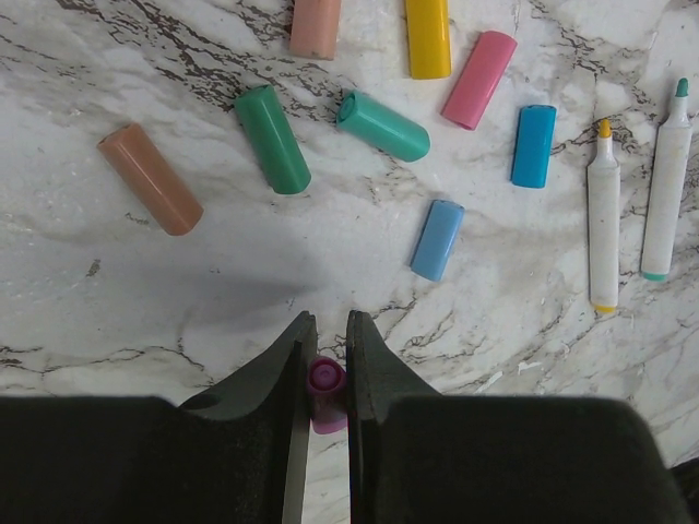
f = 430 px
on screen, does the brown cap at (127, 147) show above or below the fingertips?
above
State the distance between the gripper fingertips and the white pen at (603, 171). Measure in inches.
around 5.4 inches
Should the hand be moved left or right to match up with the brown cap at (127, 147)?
left
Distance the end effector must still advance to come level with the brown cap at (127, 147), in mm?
around 14 millimetres
